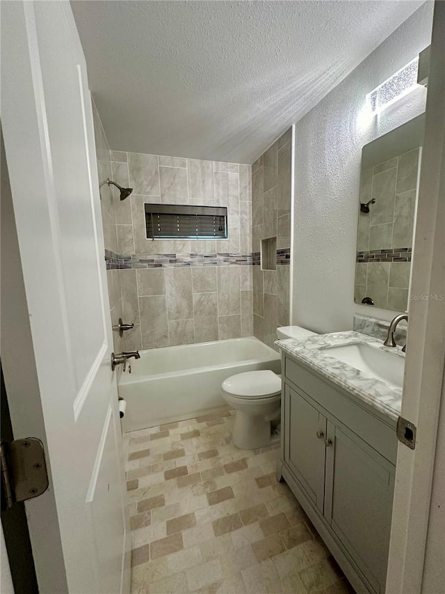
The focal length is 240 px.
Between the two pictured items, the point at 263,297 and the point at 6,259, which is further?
the point at 263,297

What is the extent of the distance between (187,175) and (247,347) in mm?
2049

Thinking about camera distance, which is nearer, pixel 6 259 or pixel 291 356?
pixel 6 259

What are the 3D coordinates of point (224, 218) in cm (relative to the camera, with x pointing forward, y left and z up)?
(274, -3, 91)

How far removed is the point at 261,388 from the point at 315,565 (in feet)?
2.77

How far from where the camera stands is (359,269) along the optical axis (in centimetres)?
142

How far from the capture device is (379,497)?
2.62 feet

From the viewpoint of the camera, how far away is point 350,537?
93 cm

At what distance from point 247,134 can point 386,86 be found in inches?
43.6

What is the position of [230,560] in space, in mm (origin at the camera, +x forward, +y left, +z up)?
(1085, -36, -1199)

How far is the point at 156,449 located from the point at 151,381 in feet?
1.60

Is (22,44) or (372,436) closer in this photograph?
(22,44)

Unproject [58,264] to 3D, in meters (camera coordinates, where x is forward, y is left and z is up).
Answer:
(0.42, 0.29, 0.06)

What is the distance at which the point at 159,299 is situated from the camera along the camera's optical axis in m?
2.61

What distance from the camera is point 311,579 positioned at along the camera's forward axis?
1.01 meters

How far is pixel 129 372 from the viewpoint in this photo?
2.18 metres

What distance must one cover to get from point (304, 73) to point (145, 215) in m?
1.75

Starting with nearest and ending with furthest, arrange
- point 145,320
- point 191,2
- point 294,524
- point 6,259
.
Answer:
point 6,259 < point 191,2 < point 294,524 < point 145,320

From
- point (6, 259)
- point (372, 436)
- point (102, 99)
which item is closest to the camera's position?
point (6, 259)

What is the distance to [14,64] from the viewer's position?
11.8 inches

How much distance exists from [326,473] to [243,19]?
205 cm

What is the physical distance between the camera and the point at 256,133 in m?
2.04

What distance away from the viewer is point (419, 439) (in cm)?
46
